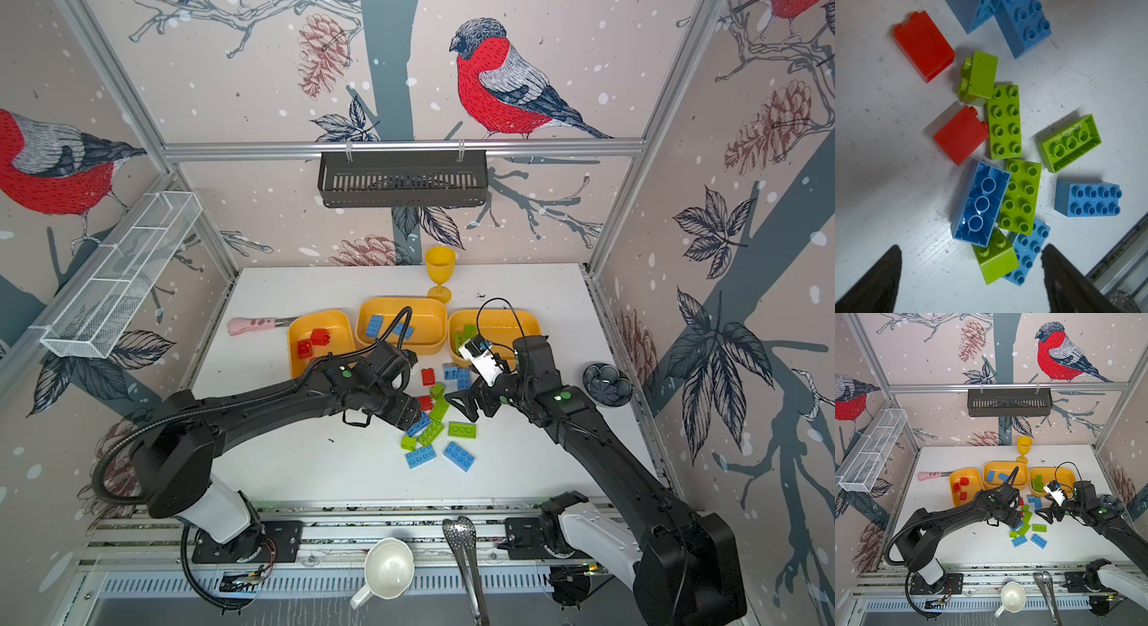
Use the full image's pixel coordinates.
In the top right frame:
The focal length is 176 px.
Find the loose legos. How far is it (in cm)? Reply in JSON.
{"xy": [1019, 195], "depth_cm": 16.4}
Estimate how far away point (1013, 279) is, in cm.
17.5
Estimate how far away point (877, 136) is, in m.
0.149
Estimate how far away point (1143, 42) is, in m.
0.208
